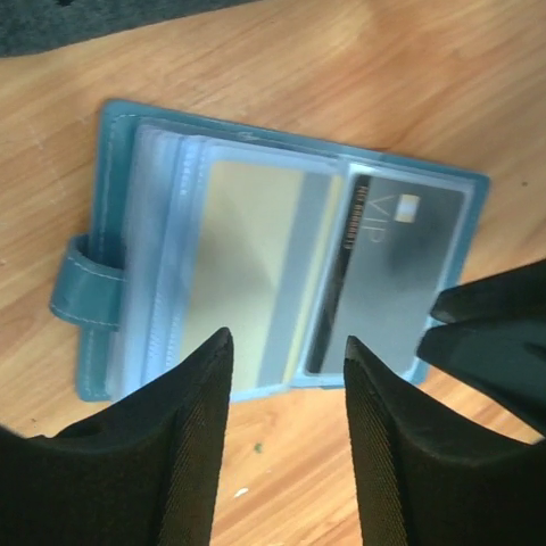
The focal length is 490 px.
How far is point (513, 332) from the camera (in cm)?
15.5
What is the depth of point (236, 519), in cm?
23.6
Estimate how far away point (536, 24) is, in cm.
19.6
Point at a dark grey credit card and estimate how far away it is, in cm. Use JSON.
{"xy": [388, 270], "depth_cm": 20.4}
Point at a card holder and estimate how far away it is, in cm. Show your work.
Location: (281, 236)
Opposite edges: (237, 400), (291, 134)
Size in pixels = √((291 - 237)² + (400 - 134)²) = 271 px
True size ≈ 10.0 cm
Depth = focal length · true size / size in pixels = 490 · 10.0 / 271 = 18.1 cm
